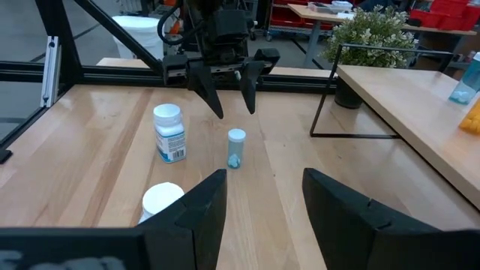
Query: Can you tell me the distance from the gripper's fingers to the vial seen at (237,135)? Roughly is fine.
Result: approx 26 cm
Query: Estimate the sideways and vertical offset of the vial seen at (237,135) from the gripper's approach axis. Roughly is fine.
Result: left 2 cm, down 7 cm
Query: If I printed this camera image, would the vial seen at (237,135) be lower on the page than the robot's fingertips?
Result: no
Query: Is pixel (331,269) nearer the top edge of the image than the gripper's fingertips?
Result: no
